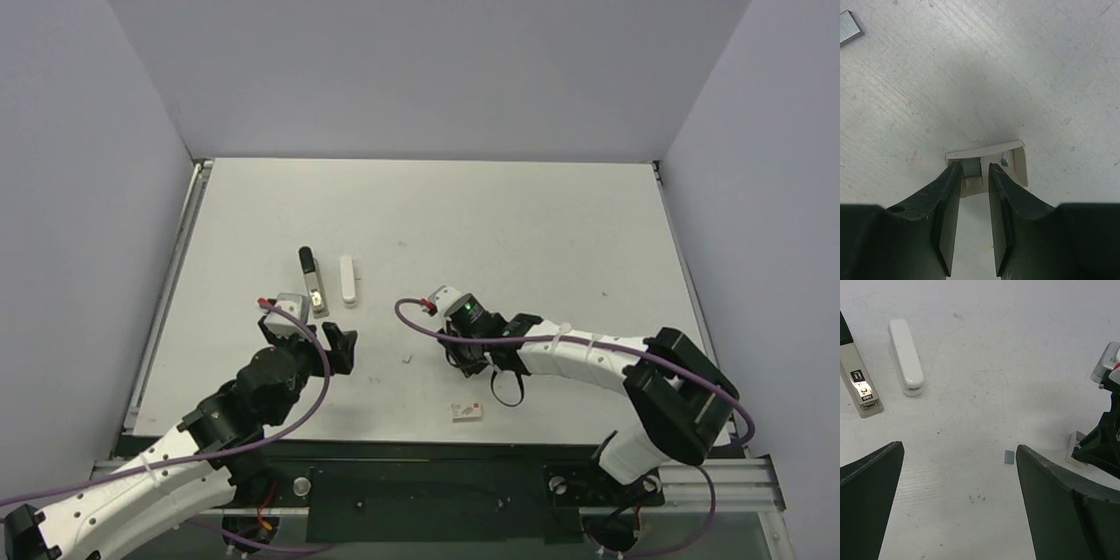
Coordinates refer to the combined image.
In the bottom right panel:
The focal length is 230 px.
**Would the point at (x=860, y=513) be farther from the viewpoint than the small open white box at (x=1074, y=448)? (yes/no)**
no

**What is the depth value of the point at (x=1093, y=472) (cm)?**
approximately 36.9 cm

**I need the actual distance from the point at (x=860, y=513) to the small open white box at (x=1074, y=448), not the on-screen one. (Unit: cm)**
approximately 33.6 cm

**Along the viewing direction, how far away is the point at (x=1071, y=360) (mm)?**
approximately 467 mm

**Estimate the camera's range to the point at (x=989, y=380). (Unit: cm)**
approximately 38.3 cm

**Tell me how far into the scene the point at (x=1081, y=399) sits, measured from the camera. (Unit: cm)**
approximately 42.8 cm

